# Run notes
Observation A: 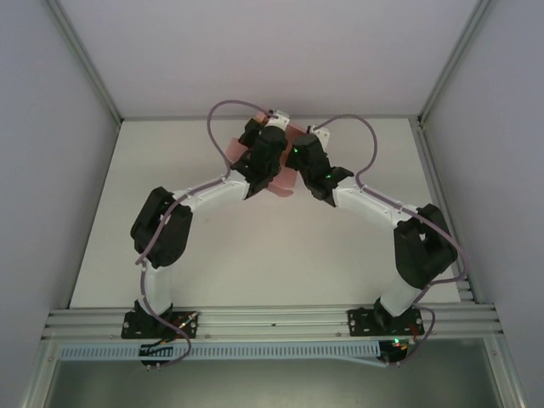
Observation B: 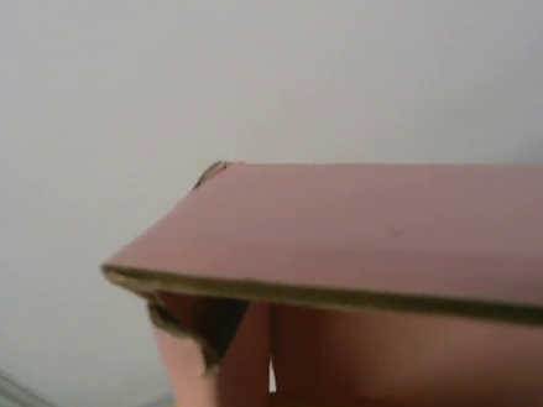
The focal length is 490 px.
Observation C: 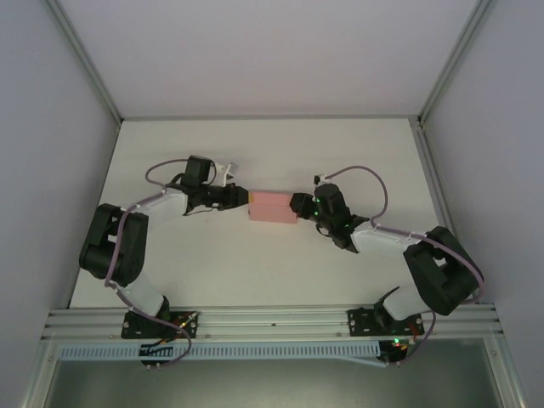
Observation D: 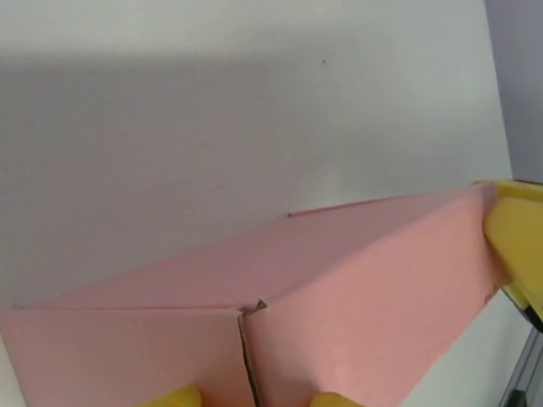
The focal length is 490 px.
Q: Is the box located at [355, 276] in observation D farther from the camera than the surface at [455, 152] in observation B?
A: no
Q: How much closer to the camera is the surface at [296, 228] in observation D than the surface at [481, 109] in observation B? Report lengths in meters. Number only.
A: 0.163
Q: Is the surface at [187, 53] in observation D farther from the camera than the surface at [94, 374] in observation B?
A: no
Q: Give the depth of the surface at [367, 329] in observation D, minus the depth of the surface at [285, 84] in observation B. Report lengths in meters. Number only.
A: -0.243
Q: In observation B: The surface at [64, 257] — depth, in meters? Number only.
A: 0.466
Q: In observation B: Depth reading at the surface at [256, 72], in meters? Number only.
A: 0.345
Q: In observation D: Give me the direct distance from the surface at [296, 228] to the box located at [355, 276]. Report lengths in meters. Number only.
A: 0.083
